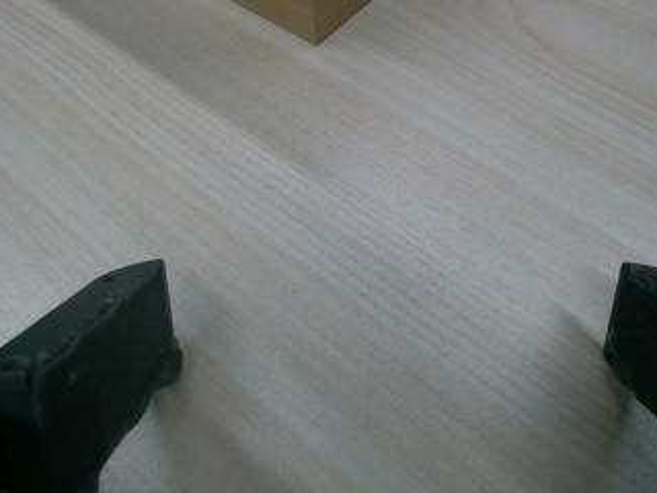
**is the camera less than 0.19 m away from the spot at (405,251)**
Yes.

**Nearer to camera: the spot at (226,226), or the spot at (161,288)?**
Weighing the spot at (226,226) against the spot at (161,288) for camera distance, the nearer is the spot at (161,288).

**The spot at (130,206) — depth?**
The picture puts the spot at (130,206) at a depth of 0.118 m.

